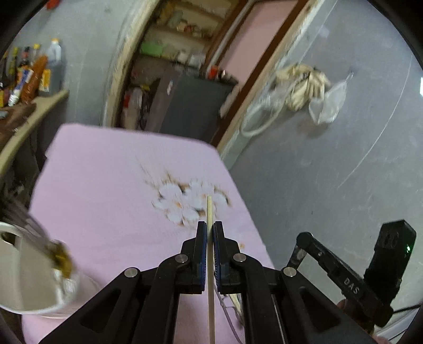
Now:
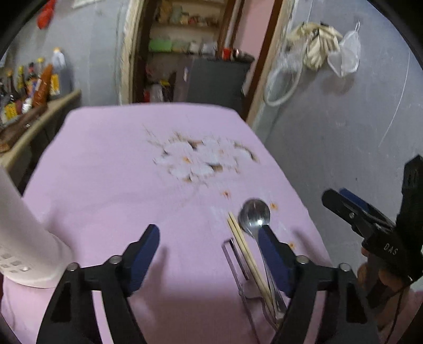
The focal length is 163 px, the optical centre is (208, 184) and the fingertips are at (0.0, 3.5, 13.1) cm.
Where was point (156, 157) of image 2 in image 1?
[154, 199]
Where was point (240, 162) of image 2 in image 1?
[218, 207]
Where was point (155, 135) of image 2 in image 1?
[150, 174]
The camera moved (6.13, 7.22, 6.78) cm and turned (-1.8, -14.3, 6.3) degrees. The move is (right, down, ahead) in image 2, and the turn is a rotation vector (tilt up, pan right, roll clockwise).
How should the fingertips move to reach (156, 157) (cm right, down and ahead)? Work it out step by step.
In image 1: (154, 199)
Lens distortion: small
Corrected for the turn = (154, 199) rotated by (1.8, 14.3, -6.3) degrees = (198, 197)
Shift in x = 198 - 156 = 42 px
Pixels from centre = 198 - 208 = -10 px
Depth = (focal length · move right - pixels from centre · move ahead) / shift = (163 · 6.13 - (-10) · 6.78) / 42 = (999.19 - (-67.8)) / 42 = 1066.99 / 42 = 25.4 cm
Right of the camera ≈ -8.6 cm
Down from the camera ≈ -4.5 cm
From the fingertips = (right, down, depth) - fingertips = (-8.6, -4.5, 25.4) - (0.0, 3.5, 13.1) = (-8.6, -8.0, 12.3) cm
Between the fingers? no
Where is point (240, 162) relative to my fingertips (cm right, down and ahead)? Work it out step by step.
In image 1: (218, 207)
Lens distortion: small
Corrected for the turn = (218, 207) rotated by (1.8, 14.3, -6.3) degrees = (263, 199)
Shift in y = 199 - 162 = 37 px
Pixels from centre = 199 - 184 = 15 px
Depth = (focal length · move down - pixels from centre · move ahead) / shift = (163 · 7.22 - 15 · 6.78) / 37 = (1176.86 - 101.7) / 37 = 1075.16 / 37 = 29.1 cm
Right of the camera = (x - centre x) · depth / focal length = (240 - 208) · 29.1 / 163 = 5.7 cm
Down from the camera = (y - centre y) · depth / focal length = (162 - 184) · 29.1 / 163 = -3.9 cm
From the fingertips = (right, down, depth) - fingertips = (5.7, -3.9, 29.1) - (0.0, 3.5, 13.1) = (5.7, -7.4, 16.0) cm
Between the fingers? no
